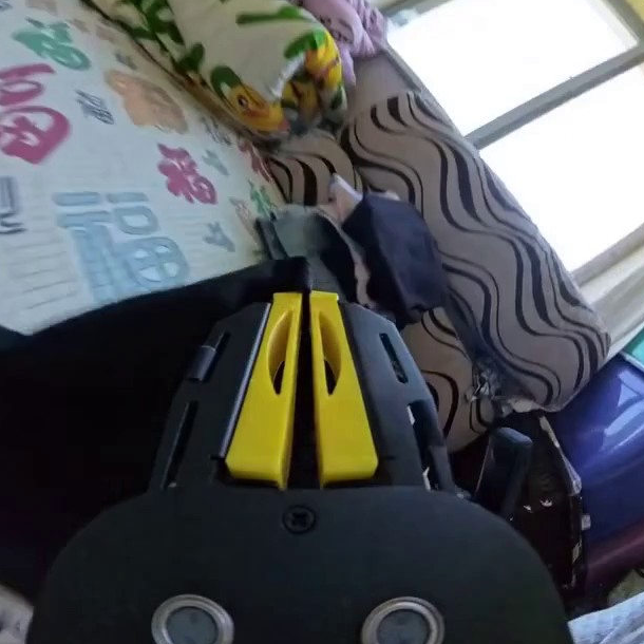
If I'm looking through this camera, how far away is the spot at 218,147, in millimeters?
586 millimeters.
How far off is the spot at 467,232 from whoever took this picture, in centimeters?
75.7 centimeters.
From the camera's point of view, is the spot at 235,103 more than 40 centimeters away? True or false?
True.
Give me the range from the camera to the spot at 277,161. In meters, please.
0.785 meters.
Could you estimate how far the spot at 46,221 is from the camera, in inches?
8.0 inches.
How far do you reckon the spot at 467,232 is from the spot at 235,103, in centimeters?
71.6 centimeters.
